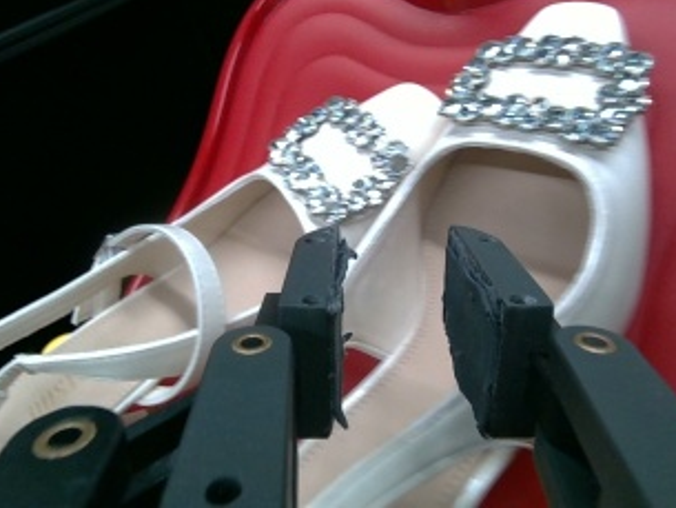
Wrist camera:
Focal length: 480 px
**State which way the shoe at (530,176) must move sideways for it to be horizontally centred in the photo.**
Left

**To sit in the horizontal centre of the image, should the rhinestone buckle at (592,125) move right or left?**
Left

